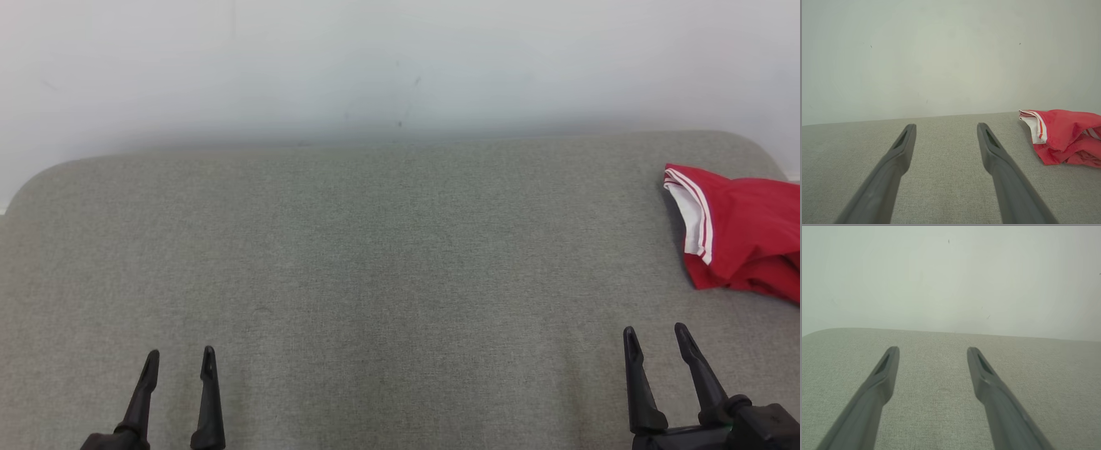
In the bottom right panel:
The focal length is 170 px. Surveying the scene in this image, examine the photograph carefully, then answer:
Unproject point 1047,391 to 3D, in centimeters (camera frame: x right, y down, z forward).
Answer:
(16.3, 9.2, 30.3)

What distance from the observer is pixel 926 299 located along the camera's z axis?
0.628 metres

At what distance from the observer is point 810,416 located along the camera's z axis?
19.8cm

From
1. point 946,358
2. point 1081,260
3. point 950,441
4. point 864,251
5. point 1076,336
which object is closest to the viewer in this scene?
point 950,441

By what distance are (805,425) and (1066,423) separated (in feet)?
1.174

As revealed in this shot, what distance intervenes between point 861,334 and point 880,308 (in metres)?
0.218

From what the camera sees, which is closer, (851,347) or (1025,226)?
(851,347)

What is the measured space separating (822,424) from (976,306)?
1.937 ft

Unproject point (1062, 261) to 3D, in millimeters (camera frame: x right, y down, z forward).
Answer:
(383, -266, 643)

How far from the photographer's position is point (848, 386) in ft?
0.824

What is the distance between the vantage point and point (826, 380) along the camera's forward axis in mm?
257

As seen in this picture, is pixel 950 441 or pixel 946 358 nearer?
pixel 950 441

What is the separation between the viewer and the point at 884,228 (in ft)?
1.696

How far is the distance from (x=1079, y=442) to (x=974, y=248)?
0.567 metres

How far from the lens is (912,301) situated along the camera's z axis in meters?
0.622

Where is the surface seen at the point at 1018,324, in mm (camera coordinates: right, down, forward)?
(267, -54, 722)

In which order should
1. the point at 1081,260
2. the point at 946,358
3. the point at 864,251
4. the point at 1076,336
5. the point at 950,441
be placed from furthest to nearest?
the point at 1076,336 > the point at 1081,260 > the point at 864,251 > the point at 946,358 > the point at 950,441

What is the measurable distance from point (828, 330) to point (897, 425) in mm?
397

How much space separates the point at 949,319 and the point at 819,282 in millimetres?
493

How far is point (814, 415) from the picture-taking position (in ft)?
0.656

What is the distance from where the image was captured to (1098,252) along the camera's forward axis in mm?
647

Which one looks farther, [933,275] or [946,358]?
[933,275]

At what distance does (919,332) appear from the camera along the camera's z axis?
466 millimetres
